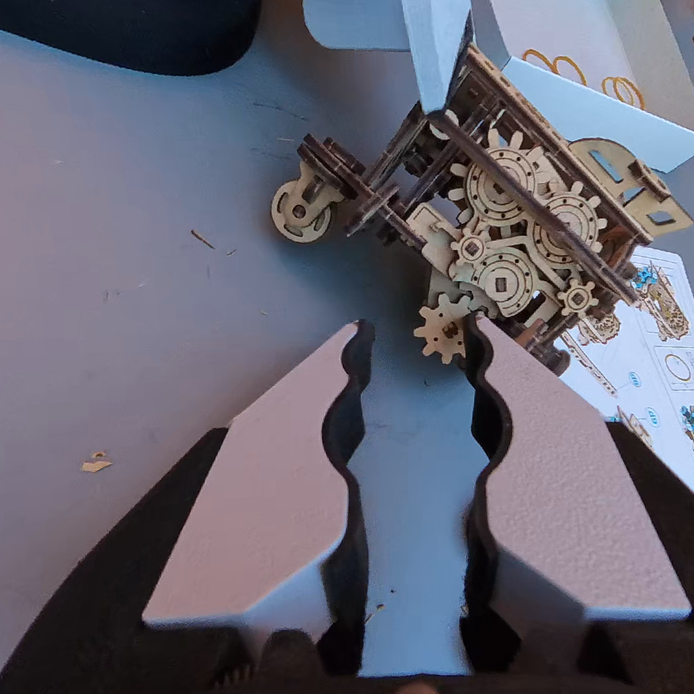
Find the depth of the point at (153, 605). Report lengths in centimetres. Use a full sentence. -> The point at (153, 605) sits 6.8 centimetres from the camera.
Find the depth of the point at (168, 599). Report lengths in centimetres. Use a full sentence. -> The point at (168, 599) sits 6.8 centimetres from the camera.
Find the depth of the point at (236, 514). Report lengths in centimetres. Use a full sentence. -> The point at (236, 514) sits 8.0 centimetres from the camera.
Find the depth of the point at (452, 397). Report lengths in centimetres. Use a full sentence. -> The point at (452, 397) sits 18.5 centimetres from the camera.
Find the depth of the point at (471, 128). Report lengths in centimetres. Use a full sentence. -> The point at (471, 128) sits 13.6 centimetres from the camera.
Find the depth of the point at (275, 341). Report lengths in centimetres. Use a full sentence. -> The point at (275, 341) sits 16.8 centimetres from the camera.
